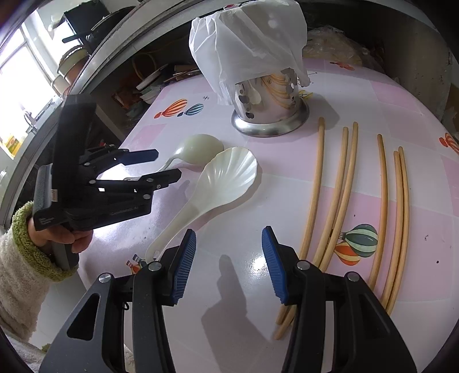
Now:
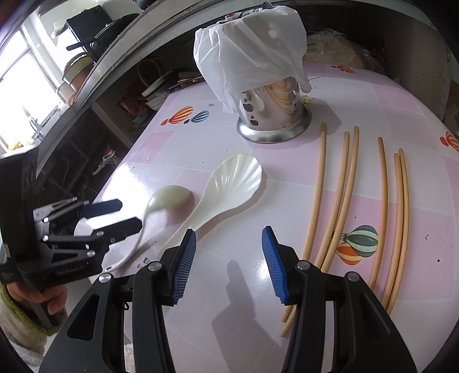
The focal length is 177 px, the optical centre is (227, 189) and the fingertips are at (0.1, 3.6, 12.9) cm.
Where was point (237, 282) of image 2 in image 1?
[228, 279]
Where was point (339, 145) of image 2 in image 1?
[337, 141]
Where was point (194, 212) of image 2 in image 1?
[185, 207]
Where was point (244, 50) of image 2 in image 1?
[241, 39]
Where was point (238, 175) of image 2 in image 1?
[232, 169]
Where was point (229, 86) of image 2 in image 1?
[225, 76]
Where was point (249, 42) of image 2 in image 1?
[247, 31]
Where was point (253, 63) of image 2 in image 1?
[250, 52]
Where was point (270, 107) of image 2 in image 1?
[267, 100]
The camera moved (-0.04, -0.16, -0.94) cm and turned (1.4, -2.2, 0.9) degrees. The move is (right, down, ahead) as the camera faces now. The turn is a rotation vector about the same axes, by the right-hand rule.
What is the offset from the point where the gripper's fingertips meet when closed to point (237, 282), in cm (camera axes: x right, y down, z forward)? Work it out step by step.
In image 1: (228, 279)
Lens distortion: too large to triangulate
Depth ≈ 14.6 cm
Right of the camera ≈ 0.9 cm
Down from the camera ≈ 8.5 cm
Offset = (right, down, depth) - fingertips = (0.9, 8.5, 14.6) - (0.1, 3.6, 12.9) = (0.8, 4.9, 1.7) cm
Would the fingertips close on that exact spot? no
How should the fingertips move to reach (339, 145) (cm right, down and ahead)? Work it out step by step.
In image 1: (337, 141)
Lens distortion: too large to triangulate
Depth ≈ 18.1 cm
Right of the camera ≈ 13.8 cm
Down from the camera ≈ -5.4 cm
Offset = (right, down, depth) - fingertips = (13.8, -5.4, 18.1) - (0.1, 3.6, 12.9) = (13.7, -9.0, 5.2) cm
Would the fingertips close on that exact spot? no
